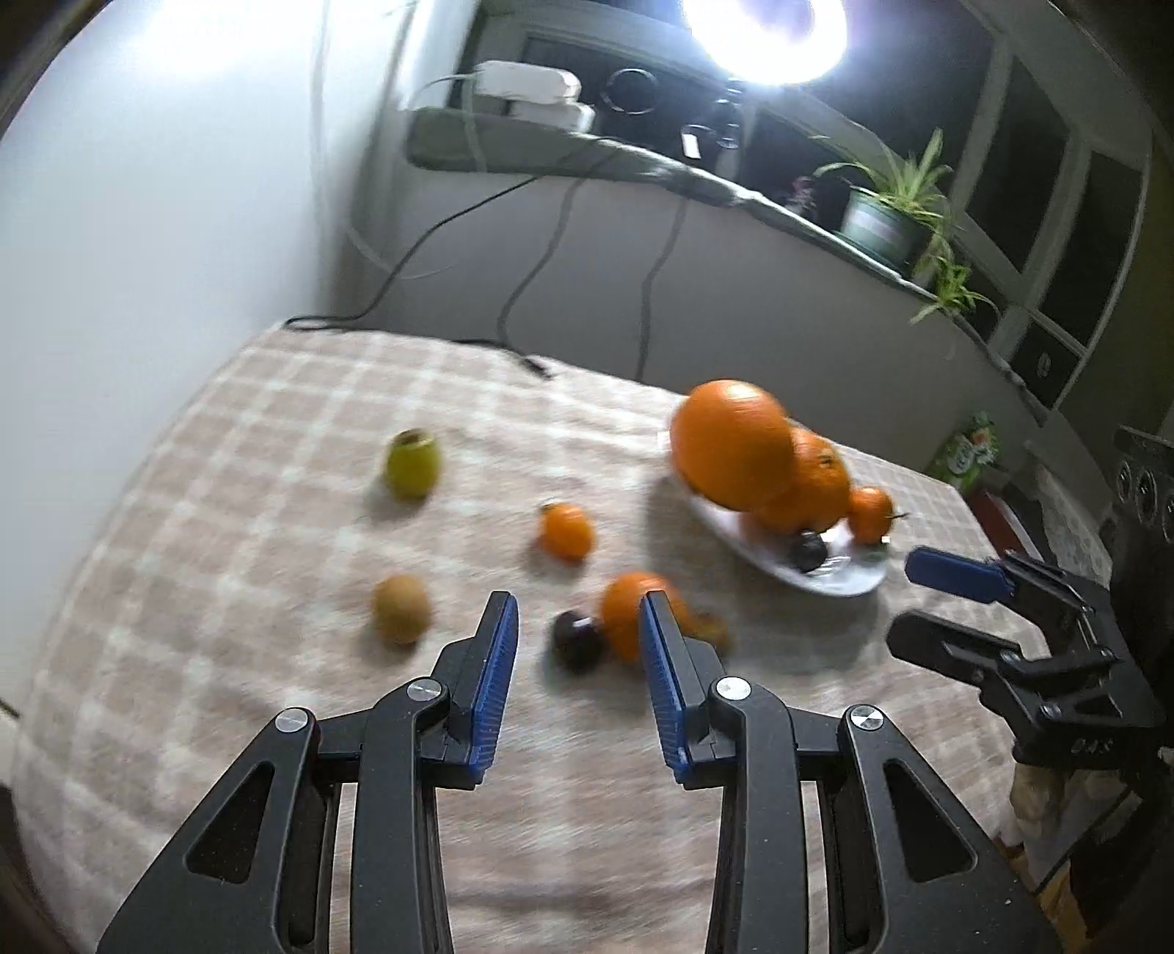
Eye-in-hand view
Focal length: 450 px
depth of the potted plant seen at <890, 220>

0.519 meters

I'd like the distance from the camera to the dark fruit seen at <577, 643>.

0.173 meters

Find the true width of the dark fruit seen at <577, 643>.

0.020 meters

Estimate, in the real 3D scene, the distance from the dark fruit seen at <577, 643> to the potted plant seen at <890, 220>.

0.803 meters

